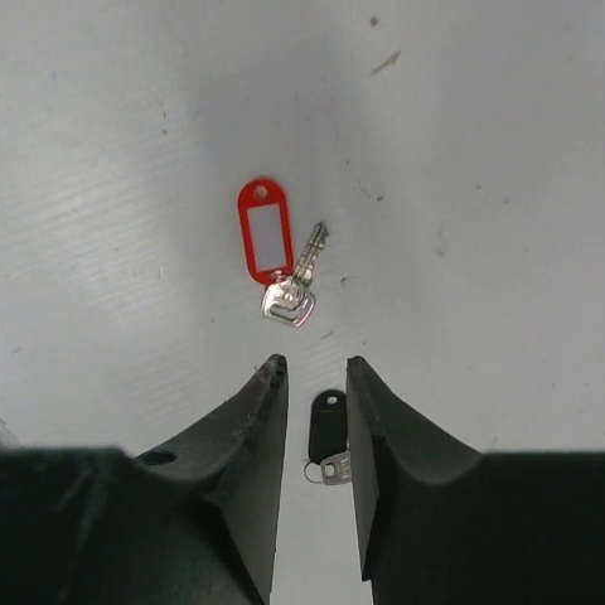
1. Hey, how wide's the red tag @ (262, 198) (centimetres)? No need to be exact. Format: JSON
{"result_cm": 2}
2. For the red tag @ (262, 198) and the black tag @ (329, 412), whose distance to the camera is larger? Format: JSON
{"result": "black tag"}
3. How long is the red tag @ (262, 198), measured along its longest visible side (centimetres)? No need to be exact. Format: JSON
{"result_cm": 5}
